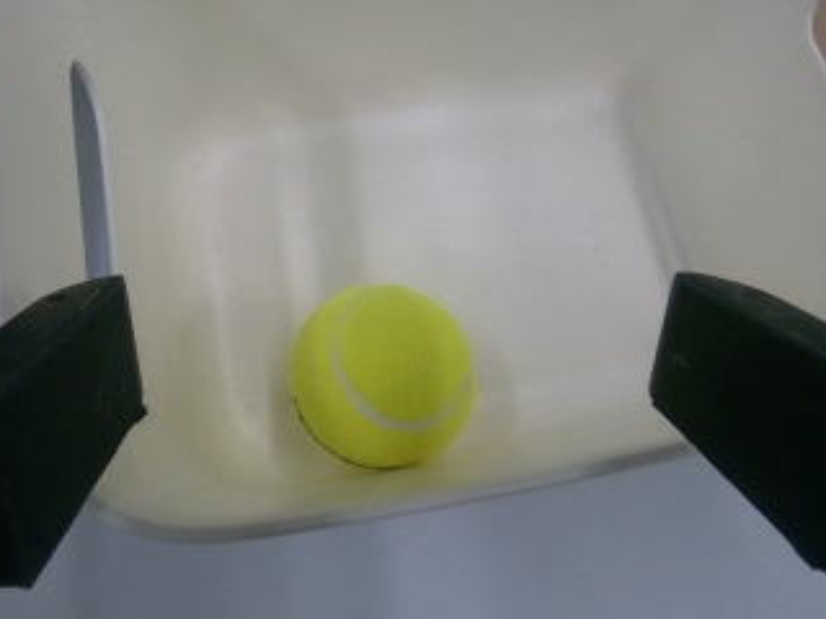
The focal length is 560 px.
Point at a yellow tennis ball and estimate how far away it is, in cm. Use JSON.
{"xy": [383, 375], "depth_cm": 20.3}
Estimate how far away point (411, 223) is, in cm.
26.4
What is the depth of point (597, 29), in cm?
25.1
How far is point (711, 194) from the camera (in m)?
0.248
